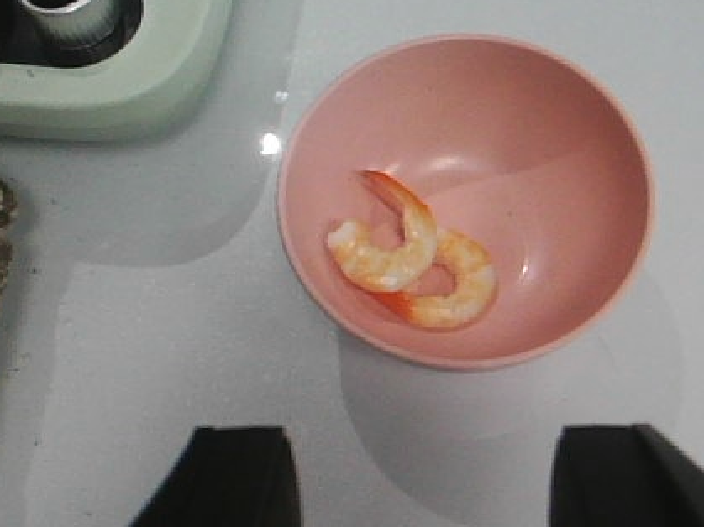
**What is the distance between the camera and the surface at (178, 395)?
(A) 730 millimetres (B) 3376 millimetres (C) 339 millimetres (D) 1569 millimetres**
(C) 339 millimetres

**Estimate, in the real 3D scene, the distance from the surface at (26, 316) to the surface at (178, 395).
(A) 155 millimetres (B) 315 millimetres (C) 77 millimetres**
(C) 77 millimetres

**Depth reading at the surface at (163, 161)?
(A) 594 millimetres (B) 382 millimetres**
(B) 382 millimetres

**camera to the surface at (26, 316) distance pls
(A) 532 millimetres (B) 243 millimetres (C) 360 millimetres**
(C) 360 millimetres

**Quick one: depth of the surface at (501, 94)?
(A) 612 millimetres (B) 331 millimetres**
(B) 331 millimetres

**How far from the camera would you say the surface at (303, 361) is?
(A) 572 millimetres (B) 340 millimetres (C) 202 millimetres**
(B) 340 millimetres

